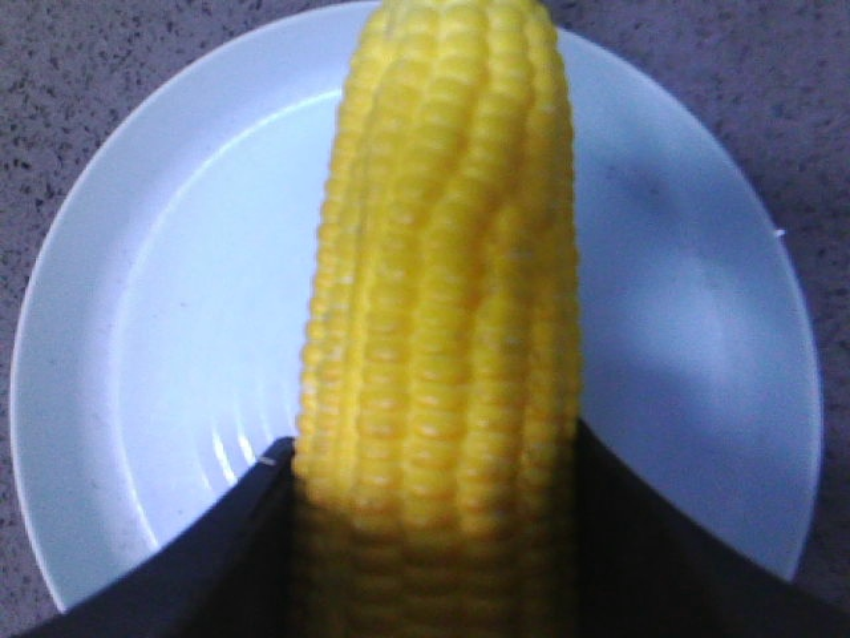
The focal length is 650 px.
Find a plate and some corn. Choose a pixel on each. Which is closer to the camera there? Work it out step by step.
Plate: at (161, 331), depth ≈ 17.6 cm
Corn: at (434, 531), depth ≈ 8.6 cm
Depths: 8.6 < 17.6
Closer to the camera: corn
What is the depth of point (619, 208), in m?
0.16
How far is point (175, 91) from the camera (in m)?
0.16
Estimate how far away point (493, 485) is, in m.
0.09
